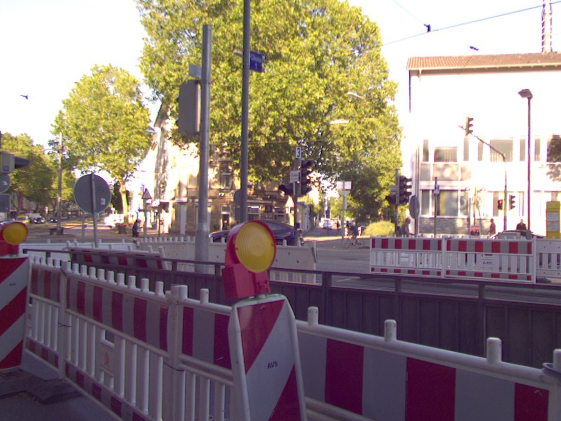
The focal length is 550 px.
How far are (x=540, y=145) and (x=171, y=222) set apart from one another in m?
38.5

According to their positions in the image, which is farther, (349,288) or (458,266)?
(458,266)

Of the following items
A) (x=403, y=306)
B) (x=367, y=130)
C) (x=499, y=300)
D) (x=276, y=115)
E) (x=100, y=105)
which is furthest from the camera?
(x=100, y=105)

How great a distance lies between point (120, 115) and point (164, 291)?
6116cm

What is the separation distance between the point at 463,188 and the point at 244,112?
34.8 metres

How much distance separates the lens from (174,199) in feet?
187

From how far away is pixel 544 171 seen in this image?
36.8 metres

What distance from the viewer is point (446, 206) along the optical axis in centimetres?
3887

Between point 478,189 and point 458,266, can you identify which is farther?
point 478,189

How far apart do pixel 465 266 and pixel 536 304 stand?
4235 millimetres

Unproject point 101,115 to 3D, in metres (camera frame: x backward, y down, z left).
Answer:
(-60.70, -9.99, 19.22)

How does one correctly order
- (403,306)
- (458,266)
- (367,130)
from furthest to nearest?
(367,130), (458,266), (403,306)

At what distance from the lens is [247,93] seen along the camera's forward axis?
5854 millimetres

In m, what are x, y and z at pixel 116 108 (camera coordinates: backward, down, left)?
(-59.34, -10.43, 17.25)

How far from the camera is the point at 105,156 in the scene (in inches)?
2516

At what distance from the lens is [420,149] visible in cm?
3897

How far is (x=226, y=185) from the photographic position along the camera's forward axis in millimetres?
55510

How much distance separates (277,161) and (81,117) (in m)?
25.6

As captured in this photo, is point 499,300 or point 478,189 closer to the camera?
point 499,300

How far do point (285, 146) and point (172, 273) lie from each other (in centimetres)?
3783

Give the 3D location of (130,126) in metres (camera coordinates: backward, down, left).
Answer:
(-59.84, -8.62, 15.86)

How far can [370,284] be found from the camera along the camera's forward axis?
13.7m

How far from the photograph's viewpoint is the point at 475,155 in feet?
125
